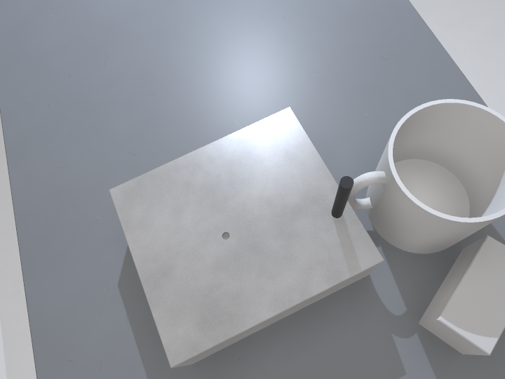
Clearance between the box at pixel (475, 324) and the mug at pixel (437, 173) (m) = 0.007 meters
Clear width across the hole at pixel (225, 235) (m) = 0.006 meters
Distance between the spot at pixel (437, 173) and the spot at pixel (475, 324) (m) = 0.145 meters
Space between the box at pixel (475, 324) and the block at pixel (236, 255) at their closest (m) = 0.054 meters
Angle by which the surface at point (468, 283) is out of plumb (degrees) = 90°
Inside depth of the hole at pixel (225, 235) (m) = 0.003 meters
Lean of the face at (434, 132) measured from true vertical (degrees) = 1°
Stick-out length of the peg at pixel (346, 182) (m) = 0.064 meters
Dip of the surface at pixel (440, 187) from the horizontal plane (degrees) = 0°
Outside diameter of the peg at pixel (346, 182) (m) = 0.009 meters
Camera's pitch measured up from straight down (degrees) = 22°
